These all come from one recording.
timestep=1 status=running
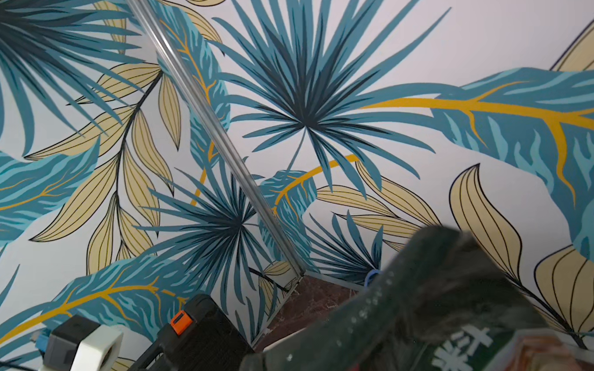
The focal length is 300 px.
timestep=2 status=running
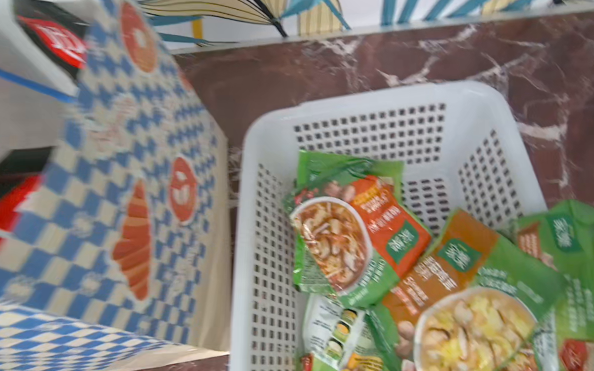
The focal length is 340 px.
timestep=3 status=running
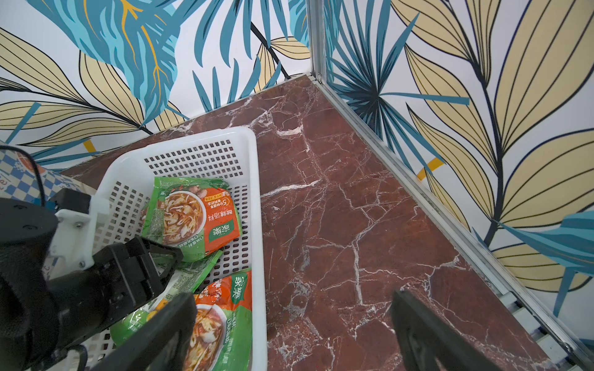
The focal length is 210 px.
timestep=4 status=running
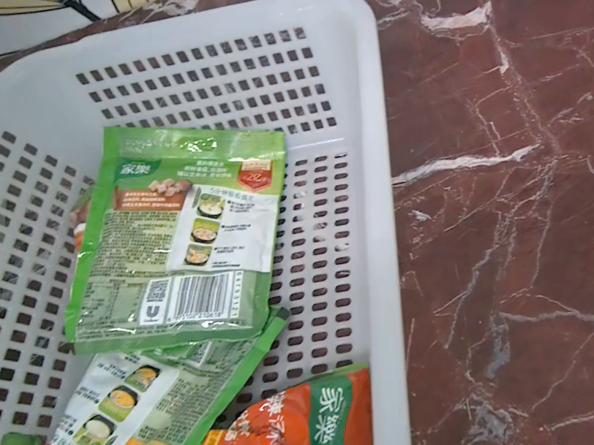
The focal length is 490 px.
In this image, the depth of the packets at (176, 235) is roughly 377 mm.
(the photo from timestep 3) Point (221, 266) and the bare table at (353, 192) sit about 258 mm from each other.
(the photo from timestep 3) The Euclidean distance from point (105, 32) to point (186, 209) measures 397 mm.
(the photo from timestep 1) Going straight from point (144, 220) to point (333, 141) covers 474 mm.
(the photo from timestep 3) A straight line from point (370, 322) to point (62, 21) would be 732 mm long.
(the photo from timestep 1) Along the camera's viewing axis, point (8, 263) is 503 mm out.
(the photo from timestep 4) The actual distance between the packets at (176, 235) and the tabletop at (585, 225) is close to 280 mm.
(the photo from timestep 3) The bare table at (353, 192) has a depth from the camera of 387 mm.
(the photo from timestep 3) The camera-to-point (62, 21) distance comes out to 403 mm.
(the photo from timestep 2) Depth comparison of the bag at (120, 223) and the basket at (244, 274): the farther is the basket.
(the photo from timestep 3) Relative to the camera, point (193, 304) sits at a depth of 97 mm.
